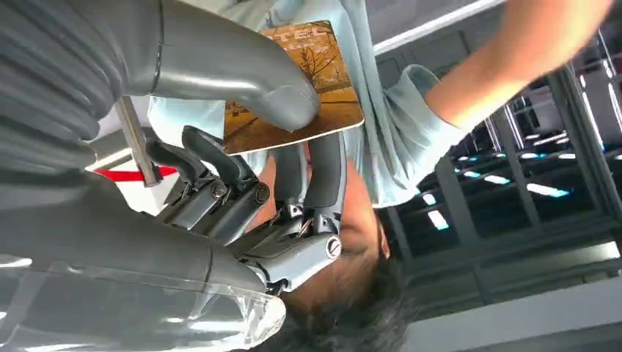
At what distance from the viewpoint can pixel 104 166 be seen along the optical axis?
2823mm

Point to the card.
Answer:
[334, 113]
